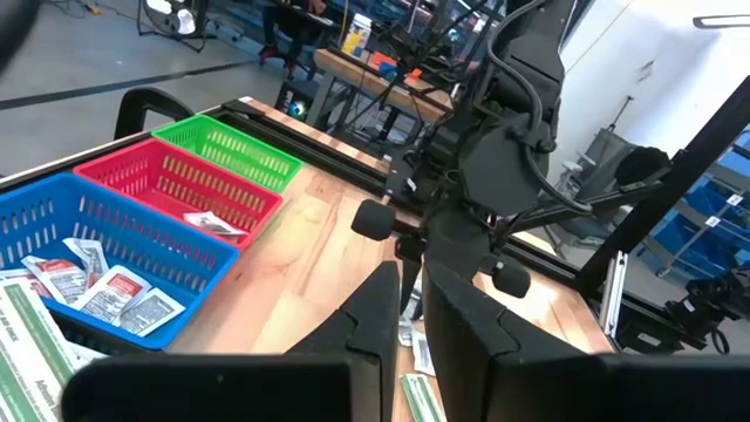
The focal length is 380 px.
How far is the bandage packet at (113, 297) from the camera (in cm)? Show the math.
Actual size ≈ 2.9 cm
Edges: (98, 281), (125, 309)
Size in pixels = √((125 - 98)² + (309 - 281)²) = 39 px
Depth = focal length × actual size / size in pixels = 380 × 2.9 / 39 = 28.3 cm
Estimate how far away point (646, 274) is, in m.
3.564
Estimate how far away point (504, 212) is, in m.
0.285
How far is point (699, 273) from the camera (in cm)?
361.5
